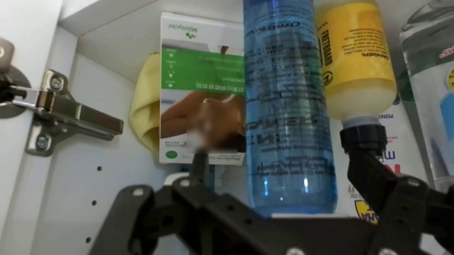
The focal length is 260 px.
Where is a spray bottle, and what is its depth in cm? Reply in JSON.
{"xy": [289, 106], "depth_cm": 13.5}
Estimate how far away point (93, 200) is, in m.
0.238
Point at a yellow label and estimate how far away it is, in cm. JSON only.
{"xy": [355, 38], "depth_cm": 16.6}
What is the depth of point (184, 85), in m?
0.230
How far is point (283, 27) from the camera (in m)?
0.149
